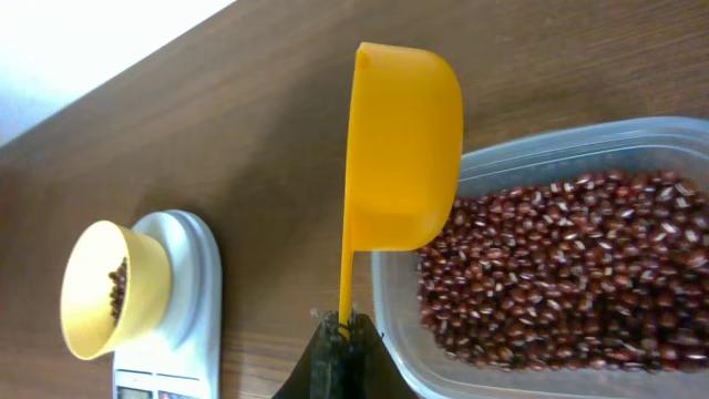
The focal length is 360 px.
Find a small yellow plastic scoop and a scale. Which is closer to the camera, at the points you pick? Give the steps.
Small yellow plastic scoop: pixel (404, 139), depth ~ 9.6 cm
Scale: pixel (166, 364), depth ~ 34.1 cm
Compare the depths: 9.6 < 34.1
Answer: small yellow plastic scoop
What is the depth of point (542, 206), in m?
0.184
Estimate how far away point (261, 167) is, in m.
0.362
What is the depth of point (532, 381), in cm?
17.2
